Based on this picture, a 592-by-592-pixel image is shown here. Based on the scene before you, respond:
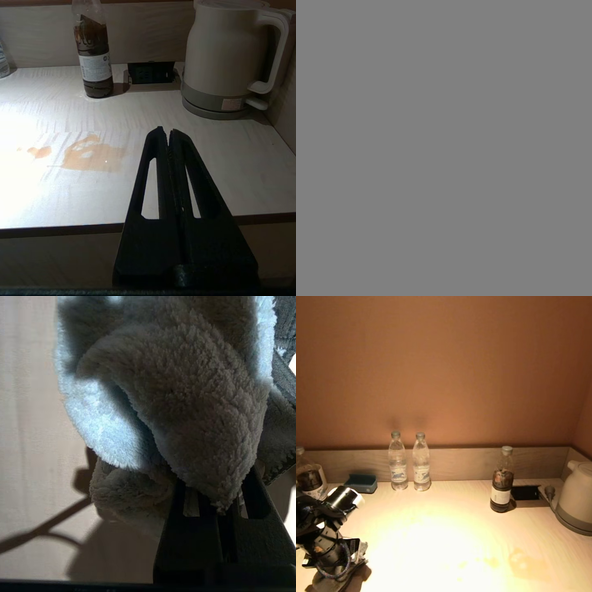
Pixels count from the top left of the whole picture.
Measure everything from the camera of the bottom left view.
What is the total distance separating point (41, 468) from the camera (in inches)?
6.38

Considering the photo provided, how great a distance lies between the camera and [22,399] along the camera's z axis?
0.485ft

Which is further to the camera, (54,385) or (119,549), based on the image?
(119,549)

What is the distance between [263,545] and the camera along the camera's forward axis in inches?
2.70

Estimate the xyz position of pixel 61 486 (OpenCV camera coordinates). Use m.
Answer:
(-0.050, 0.025, 0.166)

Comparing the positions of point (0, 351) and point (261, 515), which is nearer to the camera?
point (261, 515)

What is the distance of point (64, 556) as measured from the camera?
0.197 metres

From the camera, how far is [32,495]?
171 millimetres

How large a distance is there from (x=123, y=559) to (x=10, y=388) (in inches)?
5.00

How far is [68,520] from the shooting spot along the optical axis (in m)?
0.178

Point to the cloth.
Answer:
(181, 403)

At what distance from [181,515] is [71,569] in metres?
0.152

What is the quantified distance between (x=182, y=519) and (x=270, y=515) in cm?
2.8

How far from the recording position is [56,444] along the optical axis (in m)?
0.155

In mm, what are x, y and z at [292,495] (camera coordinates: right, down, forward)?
(86, 31, 148)

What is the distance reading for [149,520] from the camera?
128 mm

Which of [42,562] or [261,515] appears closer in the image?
[261,515]
